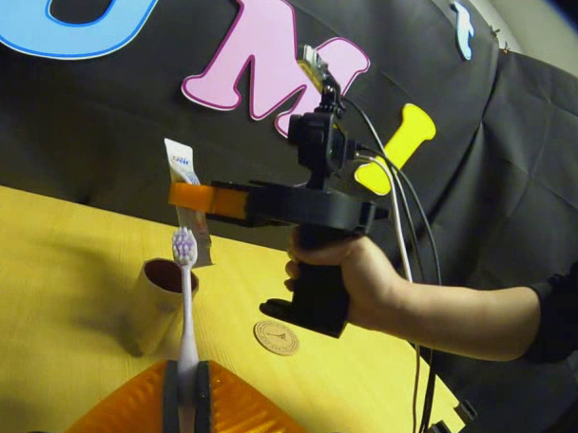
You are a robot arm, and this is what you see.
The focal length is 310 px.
Question: Measure the straight-line distance from the round coaster at [275, 337] to the spot at [240, 48].
Answer: 575 mm

Question: Compared with the spot at [47, 60], is the spot at [111, 235] closer to the camera?
Answer: no

Question: distance from camera to the round coaster at [275, 337]?
Answer: 475 mm

